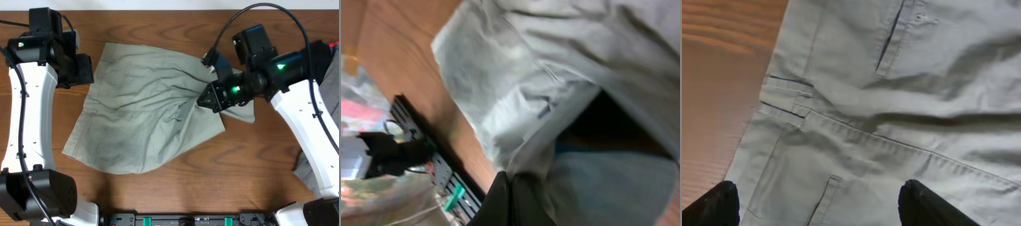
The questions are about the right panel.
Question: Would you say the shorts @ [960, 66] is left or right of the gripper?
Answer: Looks like right.

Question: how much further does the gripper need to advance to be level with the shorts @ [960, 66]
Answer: 219 millimeters from the fingertips.

